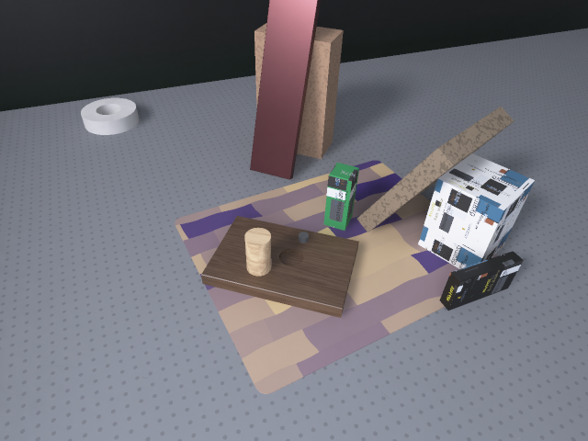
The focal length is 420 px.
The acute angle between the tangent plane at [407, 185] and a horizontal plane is 90°.
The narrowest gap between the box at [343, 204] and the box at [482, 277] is 4.4 inches.
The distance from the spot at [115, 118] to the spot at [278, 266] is 13.0 inches.
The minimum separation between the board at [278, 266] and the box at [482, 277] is 3.0 inches.
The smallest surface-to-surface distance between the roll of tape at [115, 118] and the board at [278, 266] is 9.6 inches.
